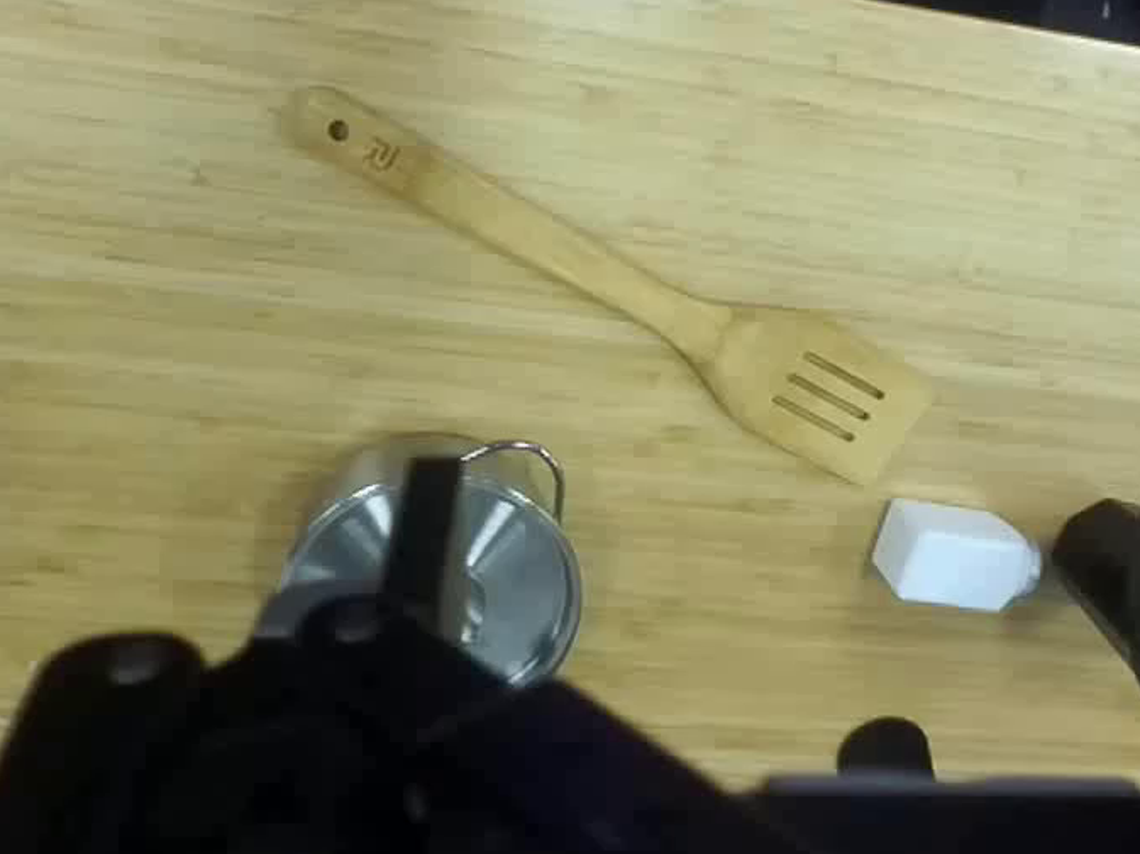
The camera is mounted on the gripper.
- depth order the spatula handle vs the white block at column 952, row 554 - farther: white block
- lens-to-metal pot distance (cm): 48
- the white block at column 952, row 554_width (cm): 4
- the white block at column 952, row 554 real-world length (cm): 7
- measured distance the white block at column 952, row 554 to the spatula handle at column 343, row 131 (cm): 32
